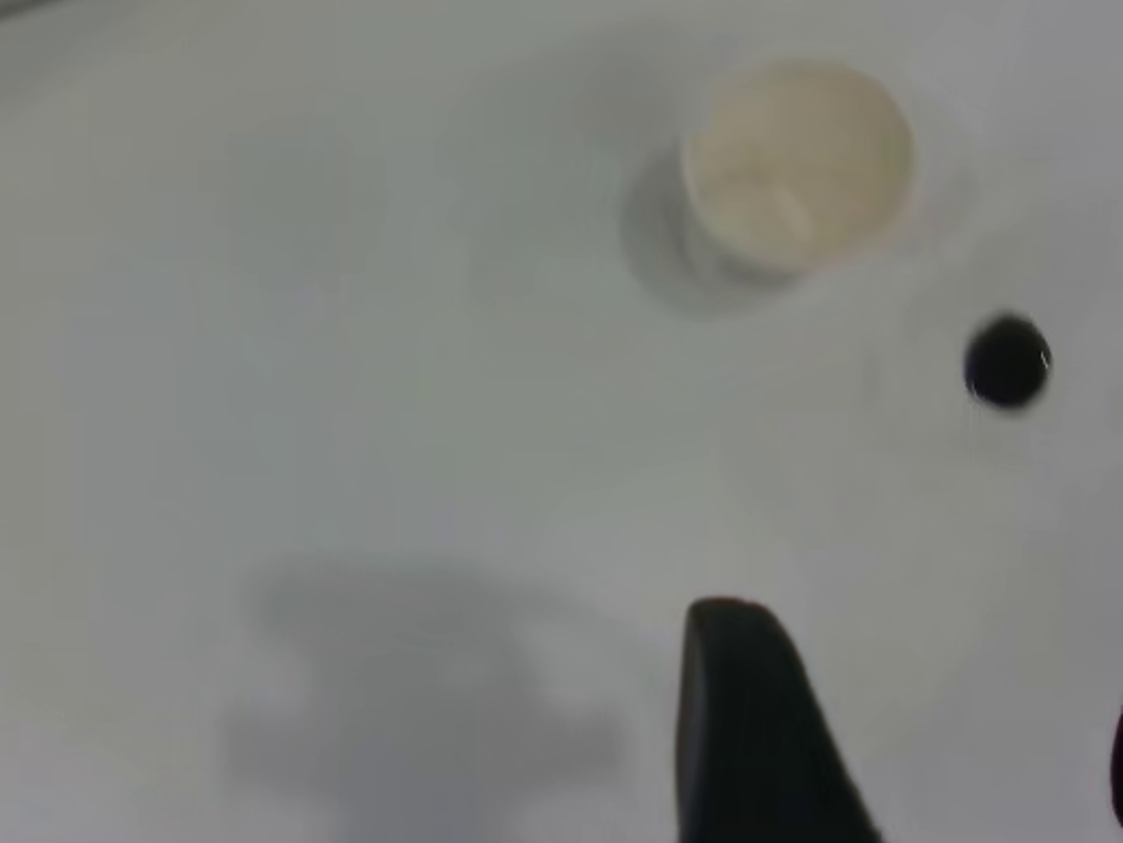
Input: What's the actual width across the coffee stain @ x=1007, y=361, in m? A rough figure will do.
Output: Around 0.04 metres, I'd say.
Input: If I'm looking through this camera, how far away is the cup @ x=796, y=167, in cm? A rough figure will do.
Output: Somewhere near 61 centimetres.
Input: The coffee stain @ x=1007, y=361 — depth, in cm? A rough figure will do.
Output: About 61 centimetres from the camera.
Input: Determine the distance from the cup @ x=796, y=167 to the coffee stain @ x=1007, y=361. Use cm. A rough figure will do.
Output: Close to 13 centimetres.
